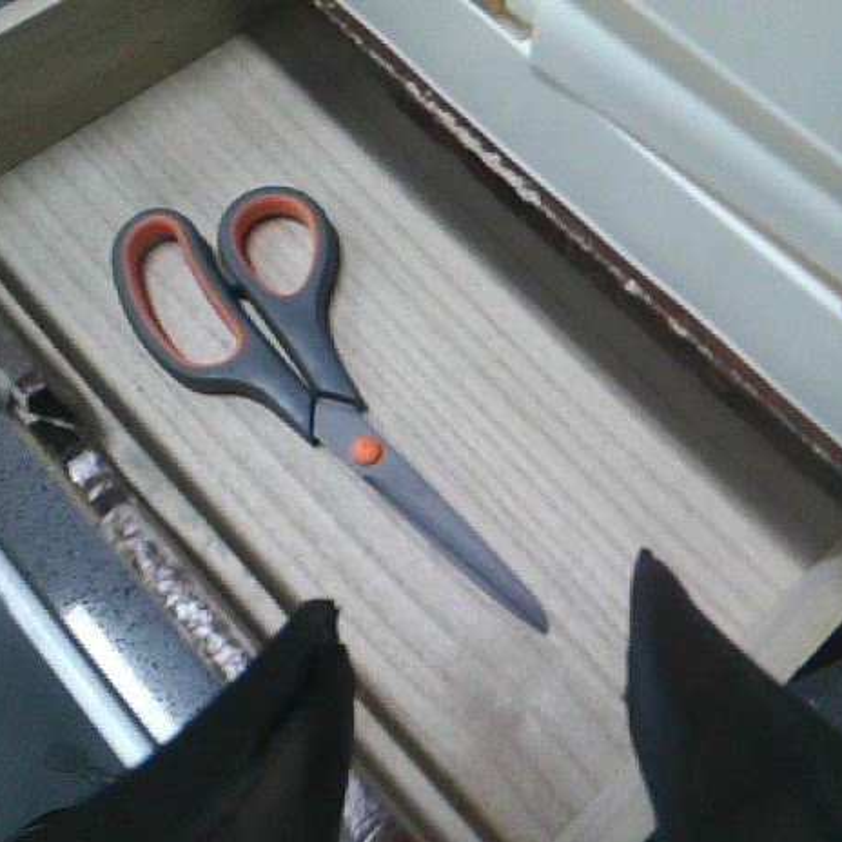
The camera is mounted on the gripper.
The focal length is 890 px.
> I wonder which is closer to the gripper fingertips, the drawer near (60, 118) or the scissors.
the scissors
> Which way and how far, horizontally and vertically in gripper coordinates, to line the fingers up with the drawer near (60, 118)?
6.1 inches left; 2.2 inches up
